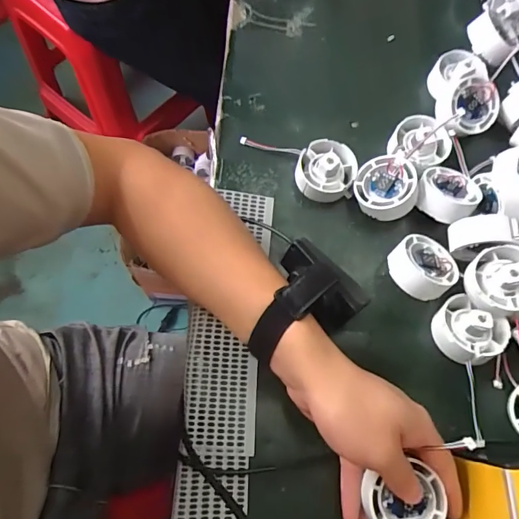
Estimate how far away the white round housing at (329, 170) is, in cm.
39.8
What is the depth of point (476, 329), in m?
0.33
